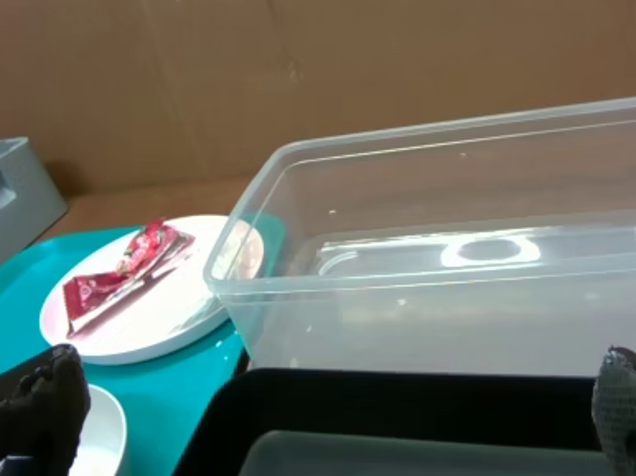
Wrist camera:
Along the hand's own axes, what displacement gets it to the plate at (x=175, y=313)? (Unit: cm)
left: 13.3, then down: 20.6, then forward: 27.2
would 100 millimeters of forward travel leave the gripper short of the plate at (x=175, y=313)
yes
